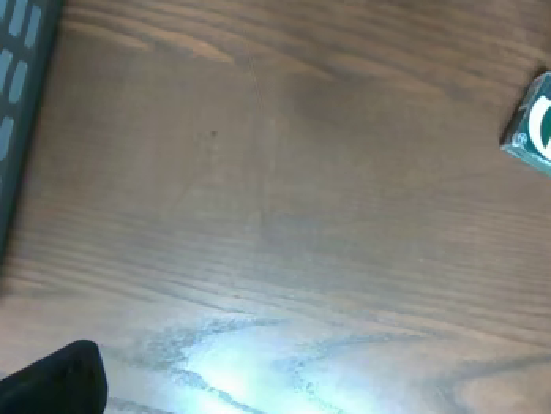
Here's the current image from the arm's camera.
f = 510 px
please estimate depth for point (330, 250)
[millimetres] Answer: Approximately 376 millimetres.
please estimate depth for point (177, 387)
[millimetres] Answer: Approximately 378 millimetres.
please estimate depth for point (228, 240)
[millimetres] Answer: Approximately 380 millimetres.
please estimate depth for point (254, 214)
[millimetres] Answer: Approximately 380 millimetres.
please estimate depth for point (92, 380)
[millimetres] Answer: Approximately 99 millimetres.
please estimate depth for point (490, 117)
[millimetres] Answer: Approximately 373 millimetres.
